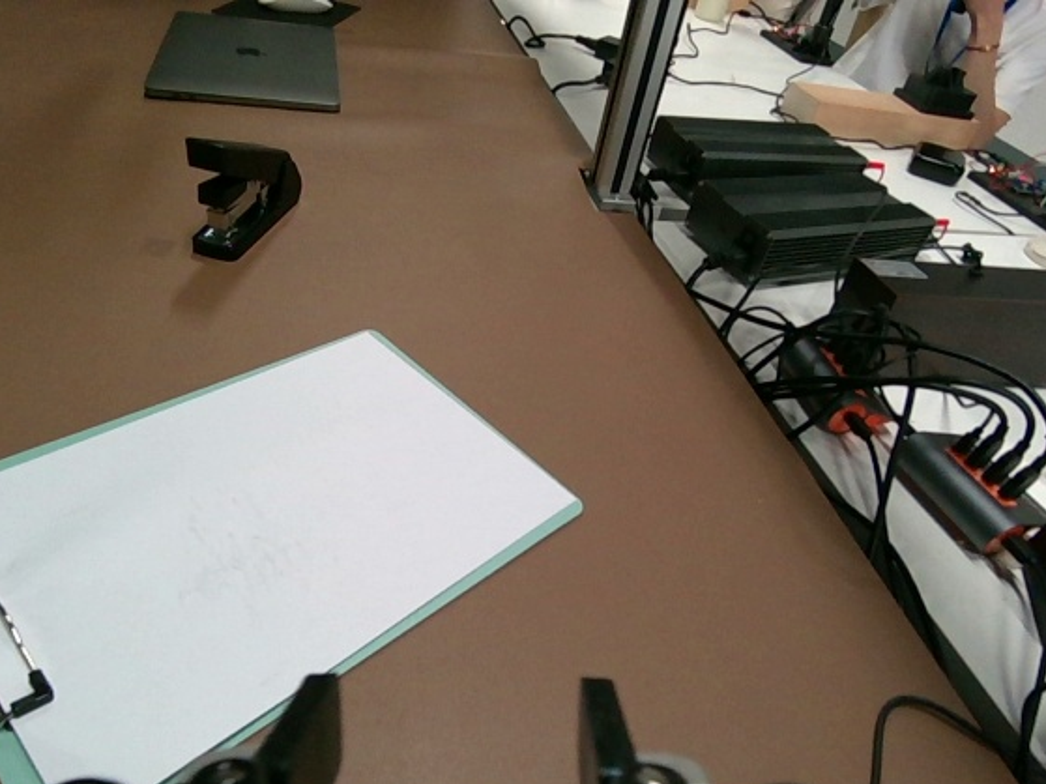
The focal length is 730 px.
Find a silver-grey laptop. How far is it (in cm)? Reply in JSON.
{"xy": [242, 60], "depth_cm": 89.8}
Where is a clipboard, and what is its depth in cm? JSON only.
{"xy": [197, 552], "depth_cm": 37.5}
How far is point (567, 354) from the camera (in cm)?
56.5
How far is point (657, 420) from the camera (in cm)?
52.3
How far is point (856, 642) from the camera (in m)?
0.40
